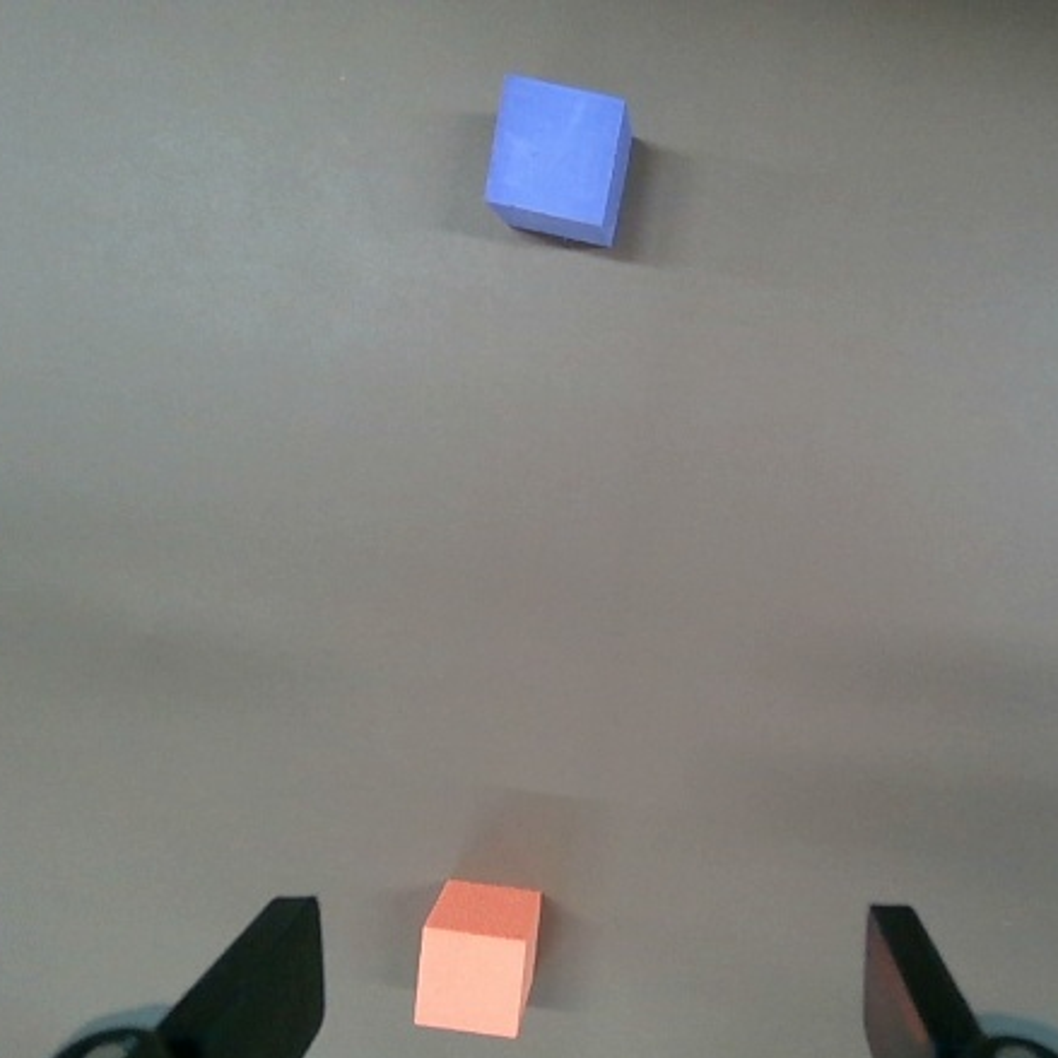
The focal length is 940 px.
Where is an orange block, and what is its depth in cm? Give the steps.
Position in the image: (483, 926)
Opposite edges: (467, 1029), (486, 886)
Size in the image = sqrt((486 - 467)^2 + (1029 - 886)^2) = 144 px
Actual size: about 8.0 cm
Depth = focal length * actual size / size in the image = 940 * 8.0 / 144 = 52.2 cm
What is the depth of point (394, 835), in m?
0.579
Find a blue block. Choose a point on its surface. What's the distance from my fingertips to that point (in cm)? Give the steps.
Where the fingertips would meet: pixel (602, 921), depth: about 16.4 cm
Blue block: pixel (565, 138), depth: about 44.9 cm
Forward = object depth - fingertip depth = 44.9 - 16.4 = 28.5 cm
Right of the fingertips: about -3.7 cm
Down from the fingertips: about -27.5 cm
Straight-line distance = sqrt(forward^2 + right^2 + down^2) = sqrt(28.5^2 + (-3.7)^2 + (-27.5)^2) = 39.8 cm
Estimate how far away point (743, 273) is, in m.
0.517
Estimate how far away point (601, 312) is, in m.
0.522
